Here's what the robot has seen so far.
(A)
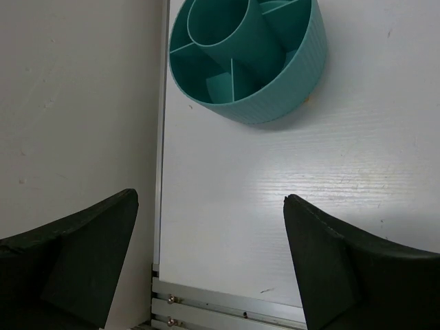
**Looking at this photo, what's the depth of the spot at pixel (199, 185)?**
14.0in

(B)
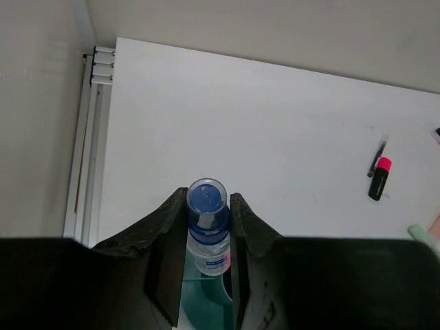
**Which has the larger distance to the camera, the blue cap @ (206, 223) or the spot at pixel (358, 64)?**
The spot at pixel (358, 64)

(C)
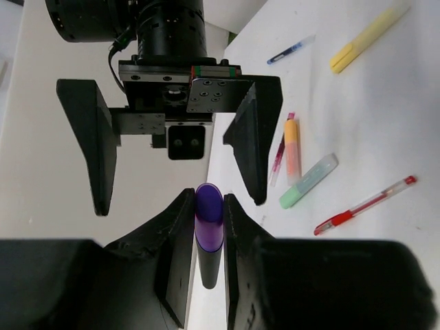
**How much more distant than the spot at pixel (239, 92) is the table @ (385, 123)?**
5.4in

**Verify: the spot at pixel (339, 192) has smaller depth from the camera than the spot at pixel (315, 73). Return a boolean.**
True

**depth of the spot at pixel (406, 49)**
12.5in

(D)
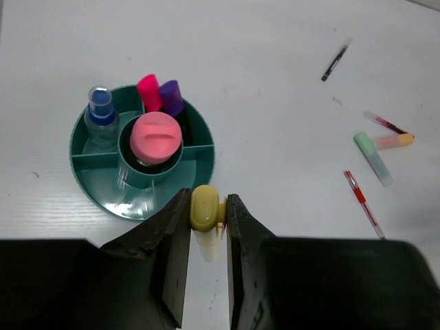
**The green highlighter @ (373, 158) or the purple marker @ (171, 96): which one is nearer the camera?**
The purple marker

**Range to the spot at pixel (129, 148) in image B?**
17.1in

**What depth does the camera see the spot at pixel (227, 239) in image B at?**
5.9in

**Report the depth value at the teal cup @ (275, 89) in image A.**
8.9in

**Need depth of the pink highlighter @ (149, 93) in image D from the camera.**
10.9in

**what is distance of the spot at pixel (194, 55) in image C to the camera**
7.9in

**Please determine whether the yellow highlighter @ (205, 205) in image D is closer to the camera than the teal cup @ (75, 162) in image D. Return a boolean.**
True

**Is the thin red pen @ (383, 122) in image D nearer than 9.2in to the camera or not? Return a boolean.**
False

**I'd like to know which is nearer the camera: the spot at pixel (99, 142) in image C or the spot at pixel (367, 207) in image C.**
The spot at pixel (99, 142) in image C

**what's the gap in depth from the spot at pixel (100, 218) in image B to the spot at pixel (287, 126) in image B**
6.9in

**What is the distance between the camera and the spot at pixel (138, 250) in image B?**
2.7in

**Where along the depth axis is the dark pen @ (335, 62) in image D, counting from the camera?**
21.2in

